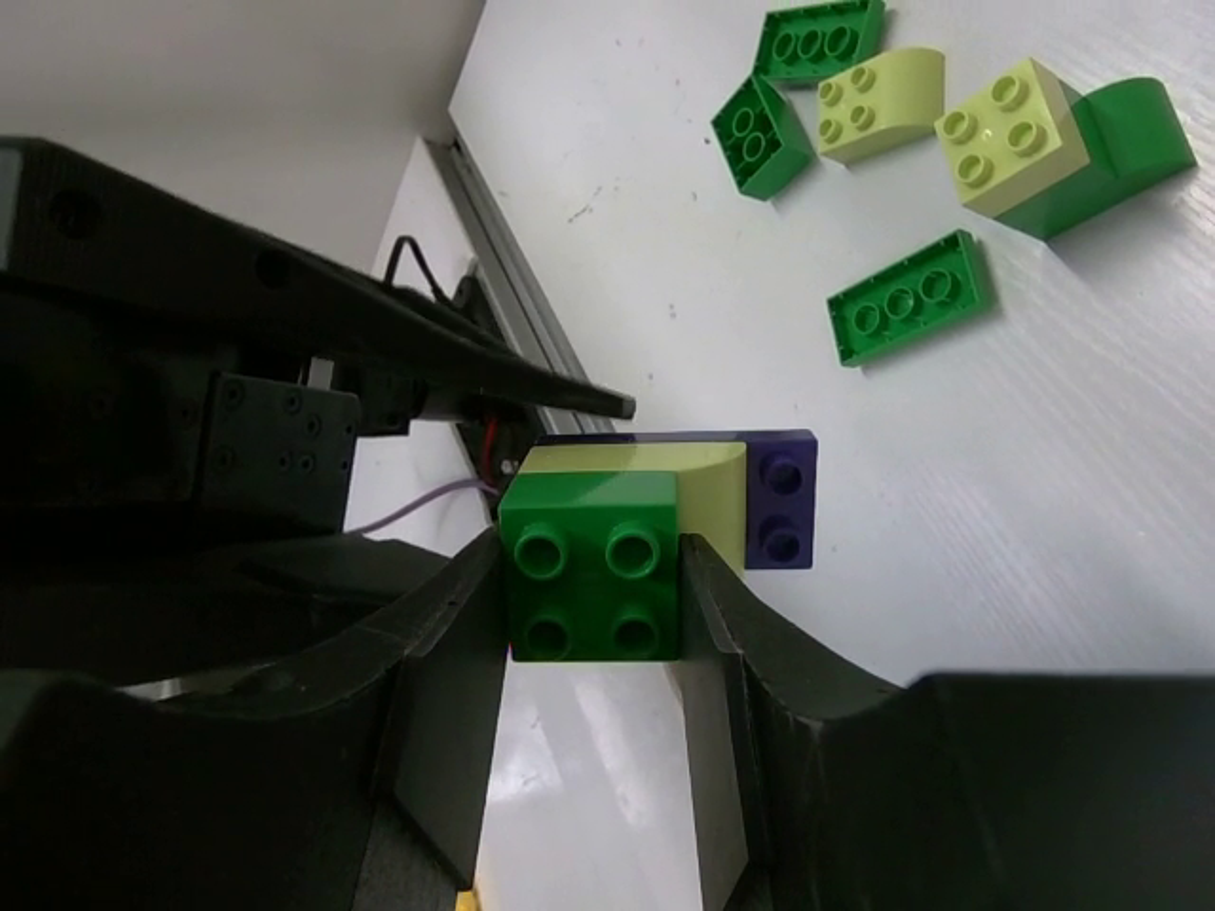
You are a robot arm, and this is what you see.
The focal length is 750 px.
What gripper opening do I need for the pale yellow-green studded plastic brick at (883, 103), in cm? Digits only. 3.5
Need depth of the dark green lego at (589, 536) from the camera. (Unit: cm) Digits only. 13.0
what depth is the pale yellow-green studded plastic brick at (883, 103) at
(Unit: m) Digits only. 0.295
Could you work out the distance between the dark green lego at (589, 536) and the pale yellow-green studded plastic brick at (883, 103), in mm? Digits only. 251
